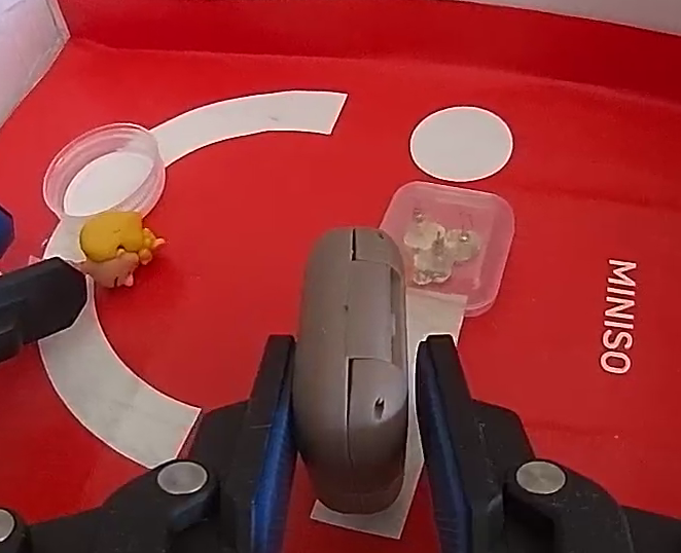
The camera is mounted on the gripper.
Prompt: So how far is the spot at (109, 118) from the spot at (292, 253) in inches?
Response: 3.9 inches or so.

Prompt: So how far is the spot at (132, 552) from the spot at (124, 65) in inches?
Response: 8.5 inches or so.

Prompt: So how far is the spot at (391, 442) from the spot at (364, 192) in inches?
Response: 3.9 inches or so.

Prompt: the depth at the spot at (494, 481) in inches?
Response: Somewhere near 3.2 inches.

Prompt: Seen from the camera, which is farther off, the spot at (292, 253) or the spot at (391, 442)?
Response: The spot at (292, 253) is farther.

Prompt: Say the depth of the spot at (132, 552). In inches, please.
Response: The spot at (132, 552) sits about 2.6 inches away.

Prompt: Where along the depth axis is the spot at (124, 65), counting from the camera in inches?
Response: The spot at (124, 65) sits about 9.4 inches away.

